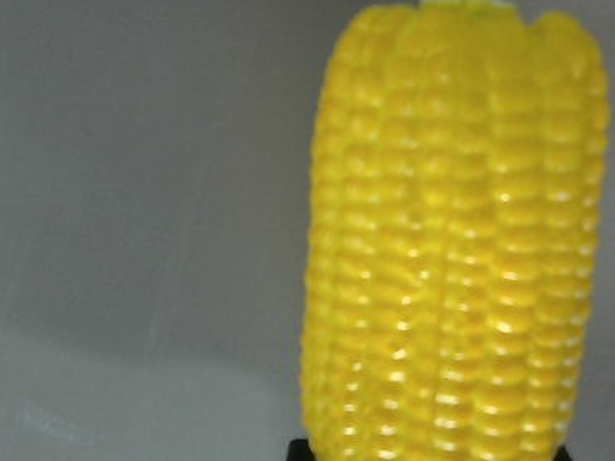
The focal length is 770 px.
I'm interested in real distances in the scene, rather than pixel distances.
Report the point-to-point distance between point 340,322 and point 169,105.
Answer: 71 millimetres.
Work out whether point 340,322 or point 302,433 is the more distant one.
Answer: Point 302,433.
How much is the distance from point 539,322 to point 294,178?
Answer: 72 millimetres.
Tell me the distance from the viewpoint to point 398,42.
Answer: 135 millimetres.
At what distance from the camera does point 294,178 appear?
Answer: 183 millimetres.
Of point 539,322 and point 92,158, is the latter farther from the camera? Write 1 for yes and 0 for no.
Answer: 1
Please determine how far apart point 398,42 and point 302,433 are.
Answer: 104 millimetres.
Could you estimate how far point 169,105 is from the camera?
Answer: 181 millimetres.
